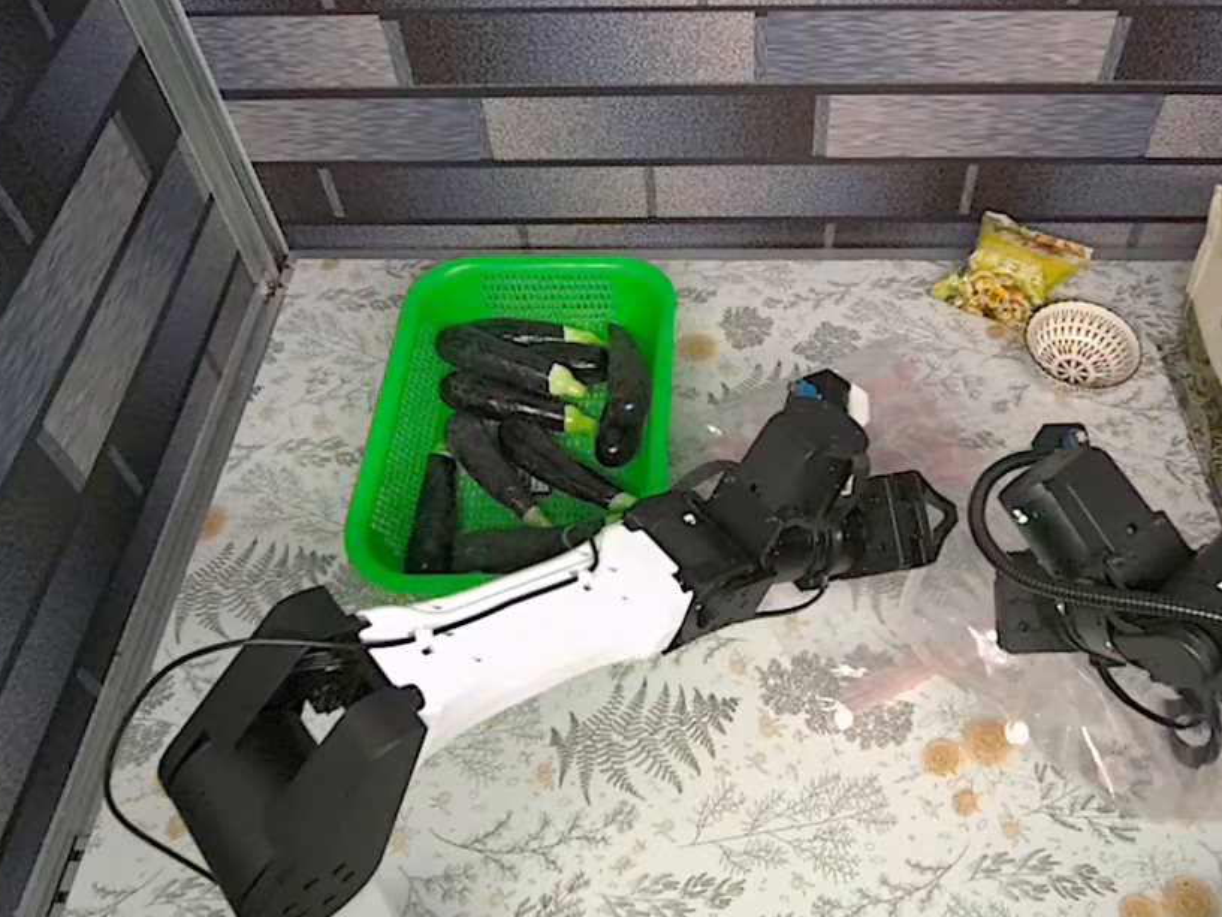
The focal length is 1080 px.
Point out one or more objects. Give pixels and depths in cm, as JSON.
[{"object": "long eggplant lower stem", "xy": [491, 400], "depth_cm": 105.6}, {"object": "yellow snack packet", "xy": [1011, 270], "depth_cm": 116.2}, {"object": "small patterned bowl", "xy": [1079, 340], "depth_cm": 113.3}]
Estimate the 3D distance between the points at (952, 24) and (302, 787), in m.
0.88
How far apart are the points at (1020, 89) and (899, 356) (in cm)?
30.2
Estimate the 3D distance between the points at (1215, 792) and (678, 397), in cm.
59.1
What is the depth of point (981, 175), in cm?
120.2
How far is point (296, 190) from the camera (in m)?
1.20
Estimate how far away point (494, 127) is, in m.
1.14
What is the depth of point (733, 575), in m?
0.62
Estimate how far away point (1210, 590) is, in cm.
53.5
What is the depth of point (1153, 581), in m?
0.58
